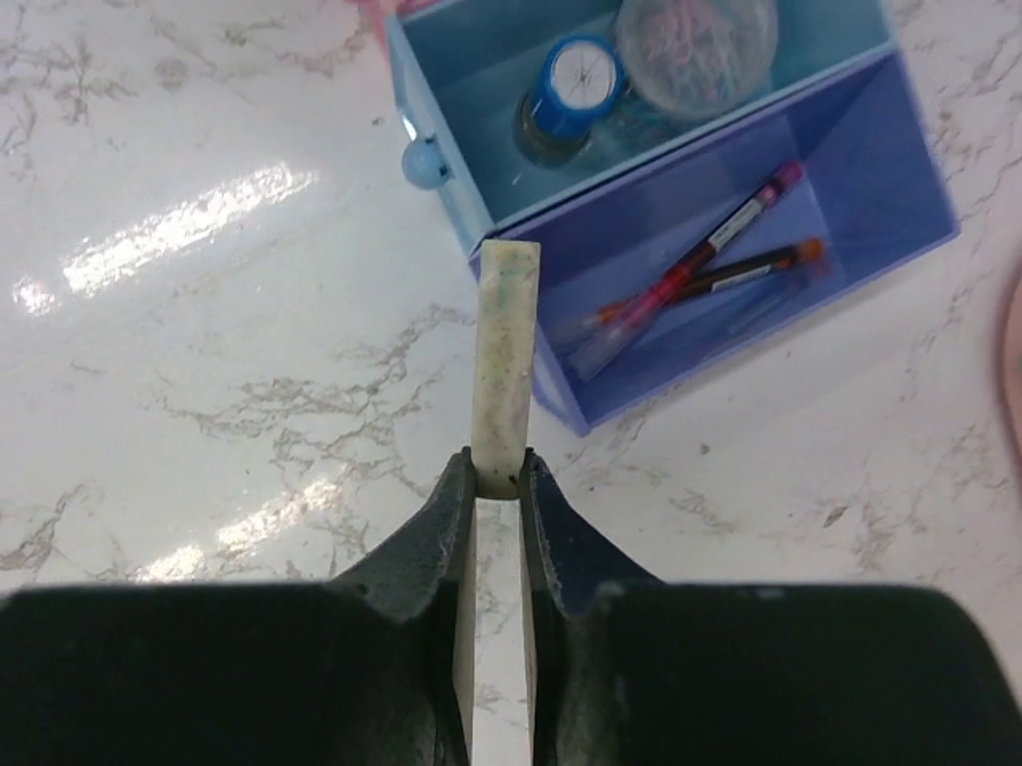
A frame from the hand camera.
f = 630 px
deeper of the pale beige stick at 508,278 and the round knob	round knob
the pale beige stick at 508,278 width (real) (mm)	11
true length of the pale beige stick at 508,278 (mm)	55
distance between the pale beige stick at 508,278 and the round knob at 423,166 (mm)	124
